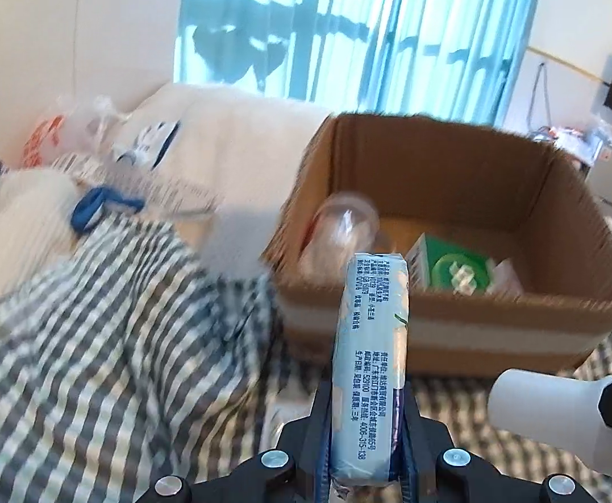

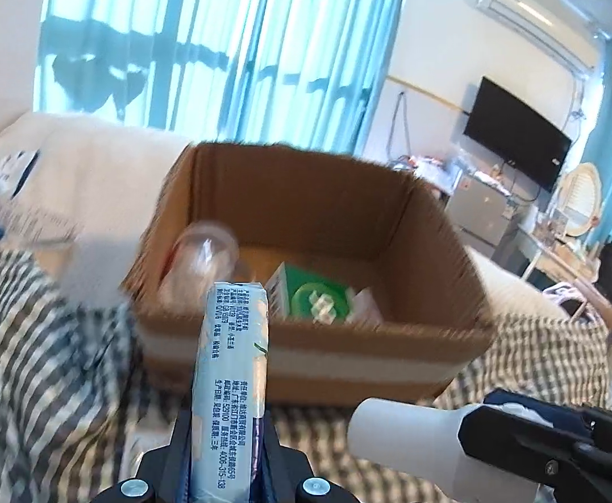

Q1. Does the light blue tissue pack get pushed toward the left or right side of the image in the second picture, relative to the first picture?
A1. left

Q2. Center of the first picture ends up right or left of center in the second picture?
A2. left

